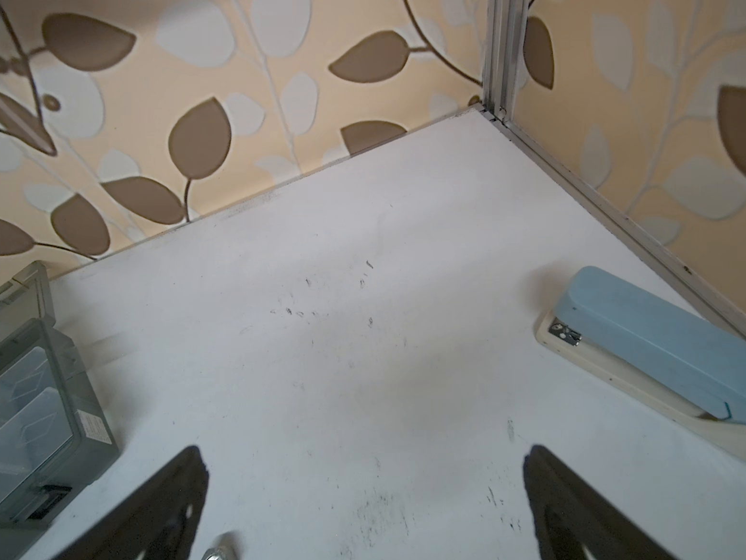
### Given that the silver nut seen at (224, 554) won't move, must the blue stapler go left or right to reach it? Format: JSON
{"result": "left"}

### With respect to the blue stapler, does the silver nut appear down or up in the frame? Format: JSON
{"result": "down"}

